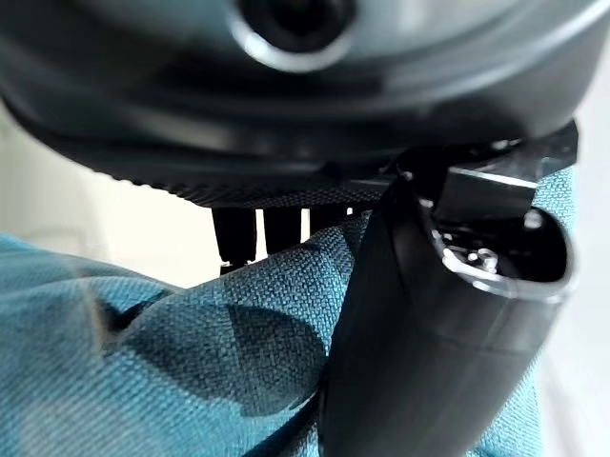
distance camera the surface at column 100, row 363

Roughly 7.1 centimetres.

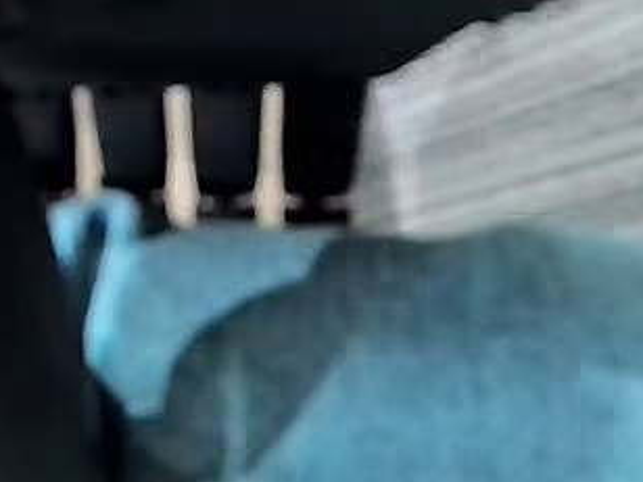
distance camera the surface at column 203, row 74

Roughly 7.6 centimetres.

